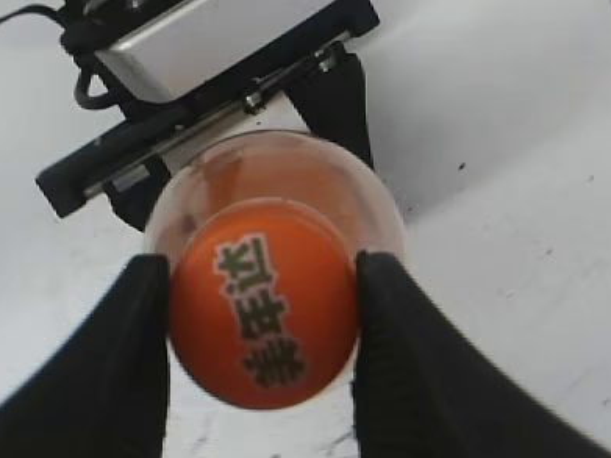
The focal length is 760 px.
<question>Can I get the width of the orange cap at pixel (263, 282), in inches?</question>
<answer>Around 1.0 inches.</answer>
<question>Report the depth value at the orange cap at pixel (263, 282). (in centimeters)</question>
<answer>Around 10.7 centimeters.</answer>
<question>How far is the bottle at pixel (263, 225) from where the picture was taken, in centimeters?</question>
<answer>Around 10.9 centimeters.</answer>
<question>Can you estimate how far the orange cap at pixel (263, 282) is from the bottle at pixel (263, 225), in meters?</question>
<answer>Around 0.008 meters.</answer>
